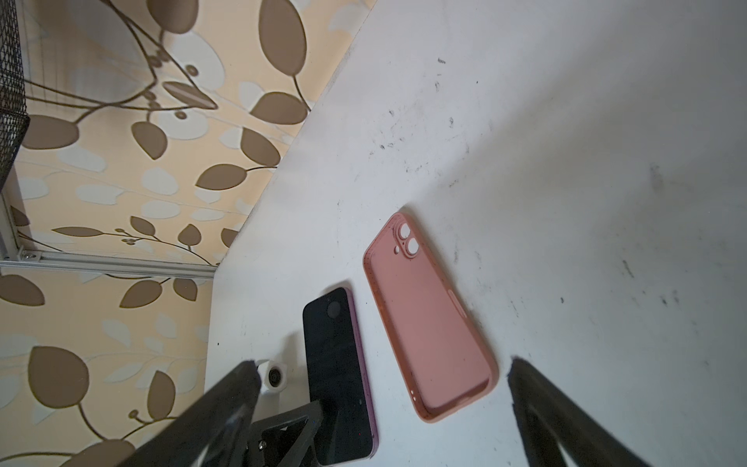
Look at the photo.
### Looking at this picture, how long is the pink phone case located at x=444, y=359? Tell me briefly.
Looks like 15.4 cm.

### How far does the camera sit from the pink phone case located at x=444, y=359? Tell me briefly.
It's about 19.4 cm away.

